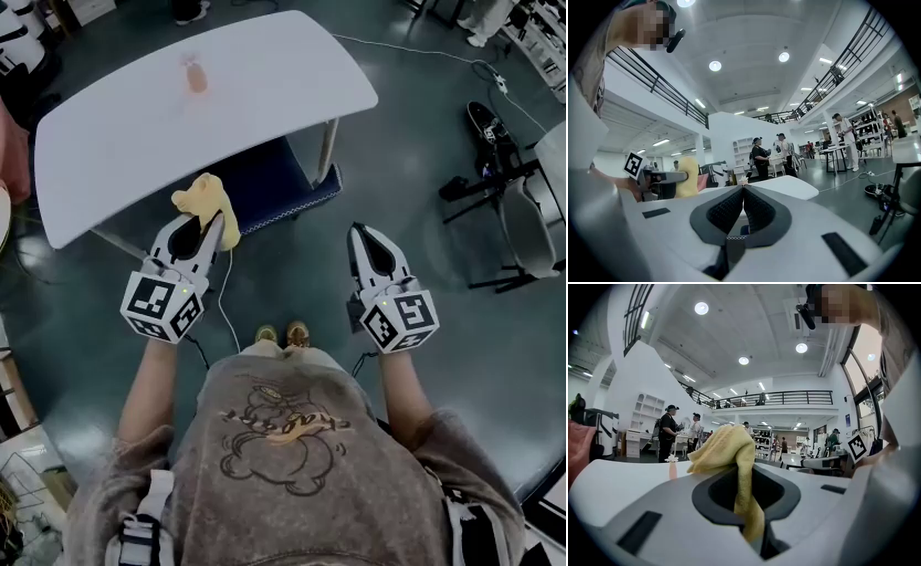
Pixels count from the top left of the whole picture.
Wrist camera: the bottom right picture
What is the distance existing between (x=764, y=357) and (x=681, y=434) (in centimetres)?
628.3

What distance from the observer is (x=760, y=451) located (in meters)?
4.793

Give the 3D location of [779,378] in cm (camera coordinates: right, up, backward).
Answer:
(234.9, 296.4, -477.4)

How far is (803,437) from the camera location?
7.569 metres

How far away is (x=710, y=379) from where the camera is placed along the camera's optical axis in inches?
284.30

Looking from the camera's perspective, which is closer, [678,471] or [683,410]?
[678,471]

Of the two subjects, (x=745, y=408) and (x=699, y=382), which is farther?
(x=699, y=382)

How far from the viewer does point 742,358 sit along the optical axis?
3.802 m

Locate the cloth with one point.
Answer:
(732, 450)

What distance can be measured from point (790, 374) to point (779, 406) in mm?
2361

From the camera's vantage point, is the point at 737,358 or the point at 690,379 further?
the point at 690,379

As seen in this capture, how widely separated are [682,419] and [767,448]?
15.945 ft

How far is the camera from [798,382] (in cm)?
420.5

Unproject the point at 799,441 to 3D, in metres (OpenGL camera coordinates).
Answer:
(5.817, -1.925, -7.711)

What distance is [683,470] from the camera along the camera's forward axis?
54.0 cm

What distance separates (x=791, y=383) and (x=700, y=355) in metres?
6.374

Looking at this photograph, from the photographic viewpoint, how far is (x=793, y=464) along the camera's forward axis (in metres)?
1.264

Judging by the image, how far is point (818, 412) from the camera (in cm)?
322.5
